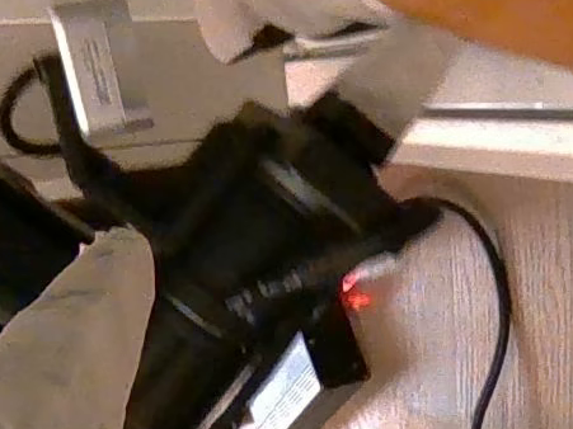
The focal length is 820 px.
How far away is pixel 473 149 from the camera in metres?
0.456

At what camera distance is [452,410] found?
0.627 meters

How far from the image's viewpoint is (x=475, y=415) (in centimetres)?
58.0

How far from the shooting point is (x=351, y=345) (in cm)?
75.5

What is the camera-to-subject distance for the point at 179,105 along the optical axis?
61.9 cm

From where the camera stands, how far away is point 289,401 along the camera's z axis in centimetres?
79.8

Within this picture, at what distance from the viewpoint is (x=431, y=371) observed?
2.128 ft

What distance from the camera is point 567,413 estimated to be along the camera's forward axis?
19.75 inches

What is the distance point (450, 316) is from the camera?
0.614 m
